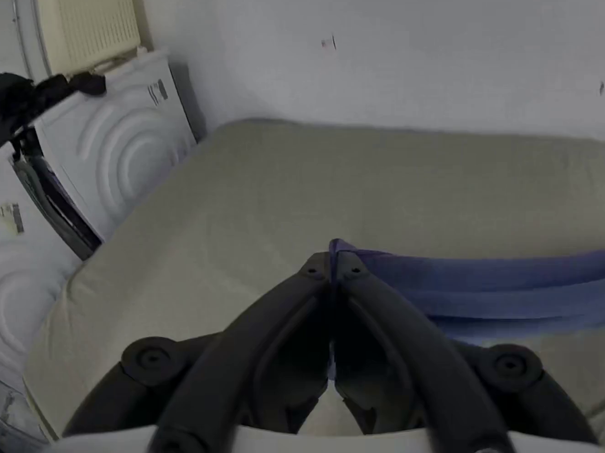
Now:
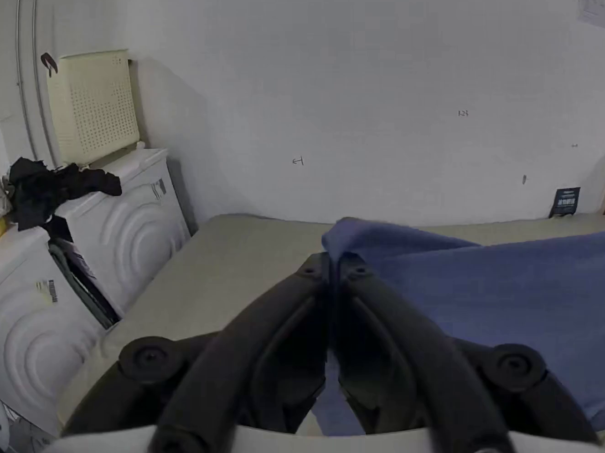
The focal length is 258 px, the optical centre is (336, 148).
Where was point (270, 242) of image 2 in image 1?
[290, 146]
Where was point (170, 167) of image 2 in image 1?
[175, 71]
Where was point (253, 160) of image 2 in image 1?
[271, 47]
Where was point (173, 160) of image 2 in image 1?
[179, 65]
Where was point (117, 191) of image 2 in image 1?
[101, 91]
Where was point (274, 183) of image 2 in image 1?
[297, 75]
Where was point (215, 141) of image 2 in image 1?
[226, 30]
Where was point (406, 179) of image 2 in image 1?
[468, 66]
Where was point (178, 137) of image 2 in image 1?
[184, 35]
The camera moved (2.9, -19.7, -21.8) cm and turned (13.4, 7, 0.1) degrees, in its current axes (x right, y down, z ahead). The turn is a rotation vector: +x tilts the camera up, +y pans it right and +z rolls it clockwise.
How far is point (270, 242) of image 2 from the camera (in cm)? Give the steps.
Match in image 1: (290, 146)
Lens distortion: too large to triangulate
Depth by eye ≈ 93.5 cm
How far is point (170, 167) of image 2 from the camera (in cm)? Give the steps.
Match in image 1: (175, 71)
Lens distortion: too large to triangulate
Depth by eye ≈ 115.3 cm
